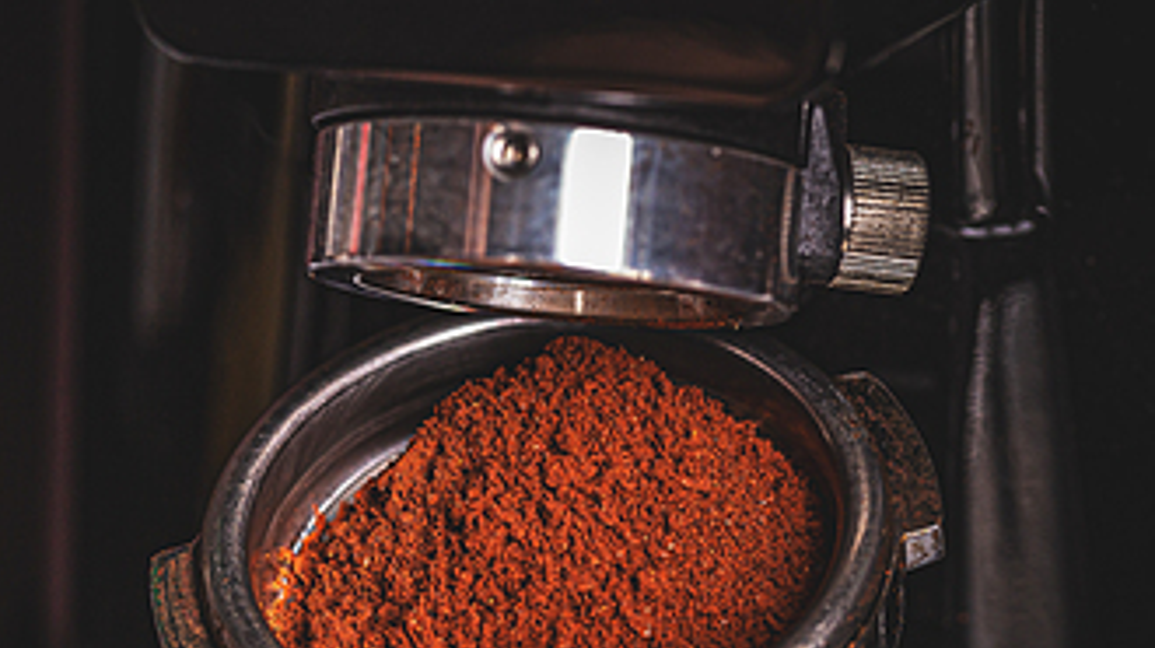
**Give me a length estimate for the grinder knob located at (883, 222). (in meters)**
0.015 meters.

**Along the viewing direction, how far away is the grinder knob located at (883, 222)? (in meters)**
0.214 meters.

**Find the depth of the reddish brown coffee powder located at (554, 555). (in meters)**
0.212 meters.

